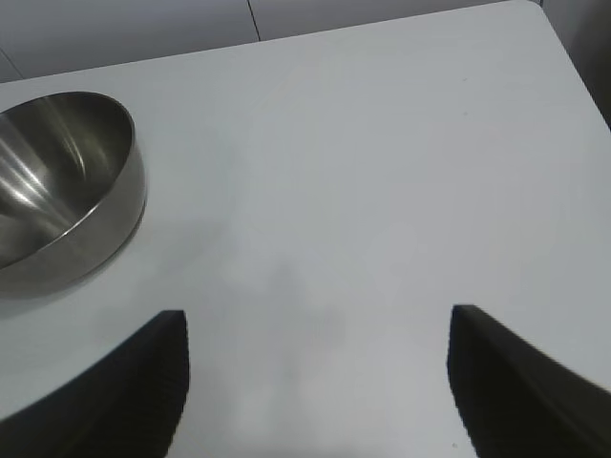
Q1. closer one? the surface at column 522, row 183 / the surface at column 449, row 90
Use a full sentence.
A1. Checking the surface at column 522, row 183 against the surface at column 449, row 90, the one with less depth is the surface at column 522, row 183.

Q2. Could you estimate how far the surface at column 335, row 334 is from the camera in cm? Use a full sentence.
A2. In camera coordinates, the surface at column 335, row 334 has a depth of 34.8cm.

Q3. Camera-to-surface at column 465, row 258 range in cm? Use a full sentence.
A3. Measured from the camera, the surface at column 465, row 258 is 37.2cm away.

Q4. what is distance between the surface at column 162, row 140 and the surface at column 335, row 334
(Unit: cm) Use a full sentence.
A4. distance from the surface at column 162, row 140 to the surface at column 335, row 334 is roughly 29.3cm

